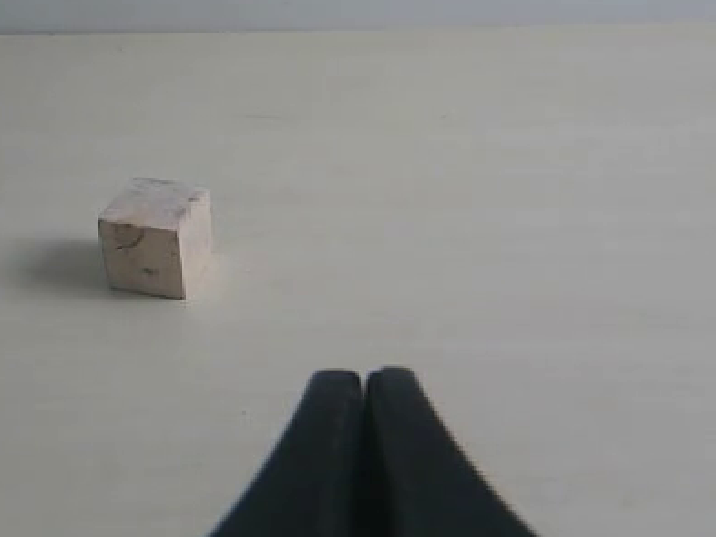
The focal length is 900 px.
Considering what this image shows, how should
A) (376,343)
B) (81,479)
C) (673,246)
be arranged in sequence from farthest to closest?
(673,246) > (376,343) > (81,479)

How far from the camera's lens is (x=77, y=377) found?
0.379 m

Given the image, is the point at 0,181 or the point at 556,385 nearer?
the point at 556,385

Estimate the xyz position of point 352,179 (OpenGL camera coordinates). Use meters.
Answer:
(-0.003, 0.050, -0.498)

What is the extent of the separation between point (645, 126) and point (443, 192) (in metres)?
0.148

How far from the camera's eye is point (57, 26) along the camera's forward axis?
2.133 ft

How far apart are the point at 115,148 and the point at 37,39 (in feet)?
0.593

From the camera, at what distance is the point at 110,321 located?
1.334ft

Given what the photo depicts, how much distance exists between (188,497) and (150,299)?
11.5 cm

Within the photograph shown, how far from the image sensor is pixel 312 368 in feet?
1.254

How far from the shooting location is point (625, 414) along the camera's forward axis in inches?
14.22

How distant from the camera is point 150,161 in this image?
51.5cm

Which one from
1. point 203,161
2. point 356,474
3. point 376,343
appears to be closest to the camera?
point 356,474

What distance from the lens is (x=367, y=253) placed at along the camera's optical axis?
44.4 cm

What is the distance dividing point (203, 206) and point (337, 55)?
0.250 meters

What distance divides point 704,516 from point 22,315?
0.957ft

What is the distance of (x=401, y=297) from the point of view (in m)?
0.418

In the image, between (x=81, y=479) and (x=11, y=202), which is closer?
(x=81, y=479)

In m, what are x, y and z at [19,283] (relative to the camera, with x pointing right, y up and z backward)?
(-0.160, -0.007, -0.428)

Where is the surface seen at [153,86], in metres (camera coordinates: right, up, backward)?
(-0.136, 0.121, -0.589)

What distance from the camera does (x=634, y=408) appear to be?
364 millimetres

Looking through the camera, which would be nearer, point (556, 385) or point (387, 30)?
point (556, 385)

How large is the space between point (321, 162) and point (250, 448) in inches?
8.24
